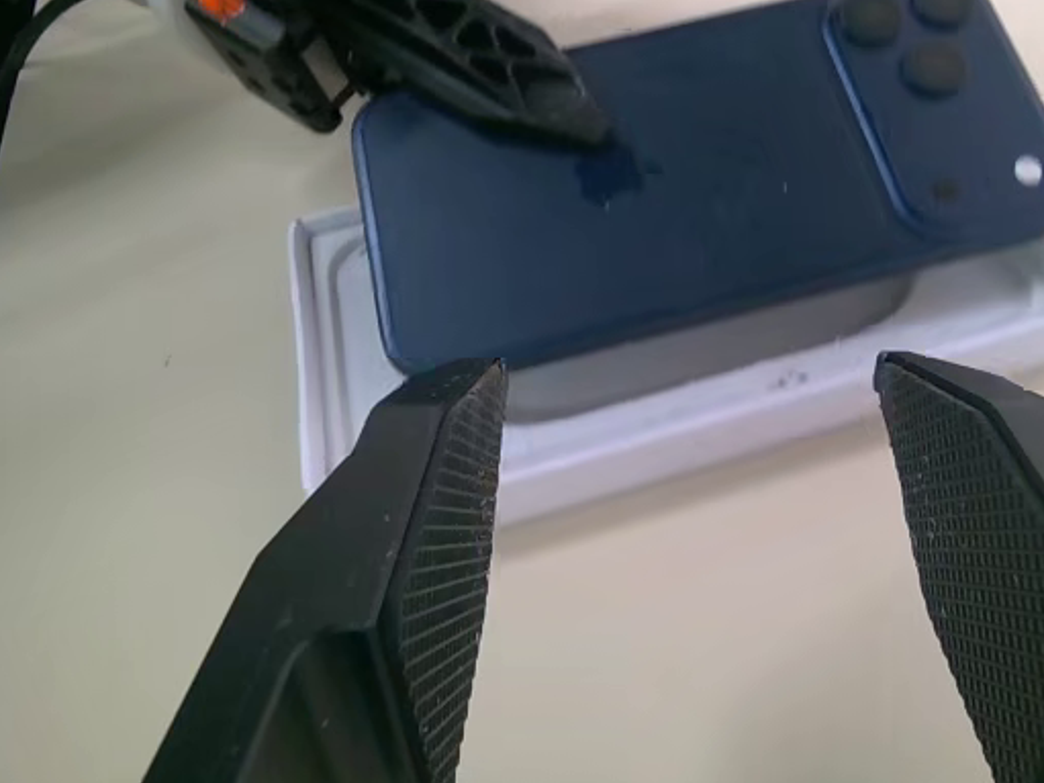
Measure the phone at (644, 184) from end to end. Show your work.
Actual size ≈ 15.9 cm
Endpoints: (370, 253), (1032, 88)
Size in the image = √((1032 − 370)² + (253 − 88)²) = 682 px
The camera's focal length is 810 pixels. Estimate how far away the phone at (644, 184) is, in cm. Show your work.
Distance from the camera = focal length × actual size ÷ size in the image = 810 × 15.9 ÷ 682 = 18.9 cm
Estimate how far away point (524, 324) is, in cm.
17.1
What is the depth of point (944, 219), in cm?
17.6
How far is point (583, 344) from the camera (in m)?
0.17
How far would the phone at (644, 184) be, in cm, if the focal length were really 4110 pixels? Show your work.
Distance from the camera = focal length × actual size ÷ size in the image = 4110 × 15.9 ÷ 682 = 95.8 cm
